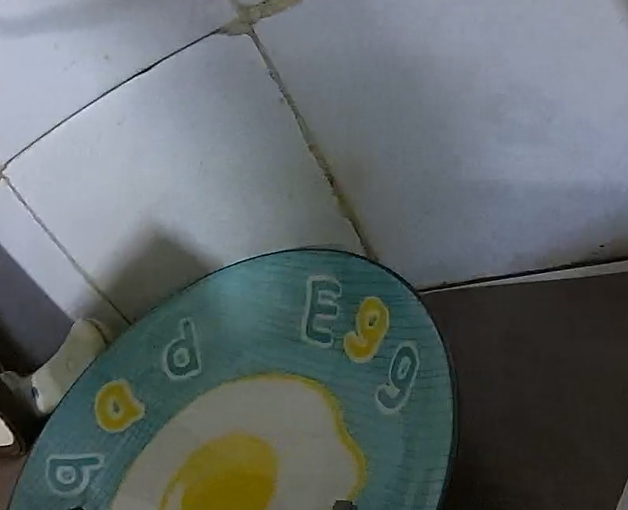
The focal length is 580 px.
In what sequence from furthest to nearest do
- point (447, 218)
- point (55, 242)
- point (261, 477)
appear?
point (55, 242) > point (447, 218) > point (261, 477)

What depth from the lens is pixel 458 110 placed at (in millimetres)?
193

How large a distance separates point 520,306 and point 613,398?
0.056 meters

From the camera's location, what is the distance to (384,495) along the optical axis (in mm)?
155

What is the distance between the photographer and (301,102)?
0.208 meters

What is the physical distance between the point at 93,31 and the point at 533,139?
166 mm

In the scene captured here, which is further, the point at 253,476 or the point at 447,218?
the point at 447,218

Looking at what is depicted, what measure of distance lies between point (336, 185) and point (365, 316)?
0.176 feet

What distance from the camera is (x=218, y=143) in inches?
8.95

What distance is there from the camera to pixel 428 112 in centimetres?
19.8

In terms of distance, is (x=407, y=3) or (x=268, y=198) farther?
(x=268, y=198)

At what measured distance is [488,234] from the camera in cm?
22.3

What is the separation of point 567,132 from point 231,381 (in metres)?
0.166

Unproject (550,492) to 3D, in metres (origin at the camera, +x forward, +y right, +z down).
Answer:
(0.148, 0.068, 0.067)

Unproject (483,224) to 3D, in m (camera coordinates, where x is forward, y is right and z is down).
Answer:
(0.221, 0.065, -0.013)

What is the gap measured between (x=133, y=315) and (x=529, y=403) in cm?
21.9

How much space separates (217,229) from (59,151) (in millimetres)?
83

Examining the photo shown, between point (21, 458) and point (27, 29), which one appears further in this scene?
point (21, 458)

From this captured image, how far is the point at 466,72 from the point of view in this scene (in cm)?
18.4

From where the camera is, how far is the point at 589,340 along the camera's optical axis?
182 millimetres

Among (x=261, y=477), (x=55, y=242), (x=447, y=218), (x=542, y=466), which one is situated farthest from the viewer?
(x=55, y=242)

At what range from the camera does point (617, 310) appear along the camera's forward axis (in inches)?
7.32

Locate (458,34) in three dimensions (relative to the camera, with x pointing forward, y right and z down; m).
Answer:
(0.176, 0.044, -0.073)
